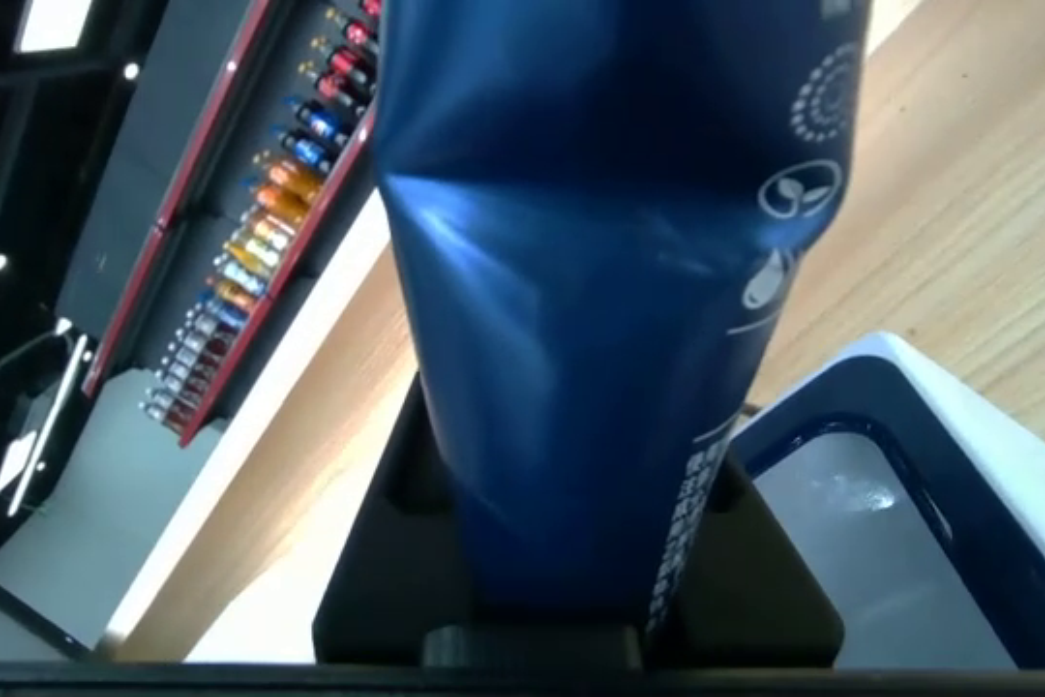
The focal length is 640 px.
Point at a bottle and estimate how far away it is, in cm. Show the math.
Pixel: (310, 113)
Edges: (290, 94), (344, 144)
Apparent size = √((344 − 290)² + (144 − 94)²) = 74 px
Actual size ≈ 20.6 cm
Distance from the camera = focal length × actual size / apparent size = 640 × 20.6 / 74 = 178.2 cm
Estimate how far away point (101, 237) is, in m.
2.116
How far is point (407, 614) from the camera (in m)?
0.067
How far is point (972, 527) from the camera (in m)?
0.108
